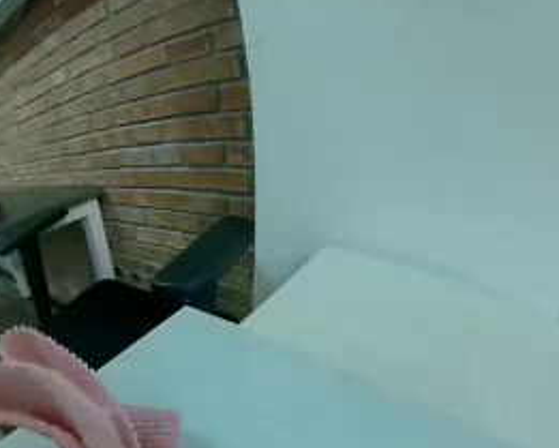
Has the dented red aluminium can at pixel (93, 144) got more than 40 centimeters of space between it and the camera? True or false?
I can't tell, because I don't see any dented red aluminium can.
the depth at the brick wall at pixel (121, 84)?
It's roughly 82.7 centimeters from the lens.
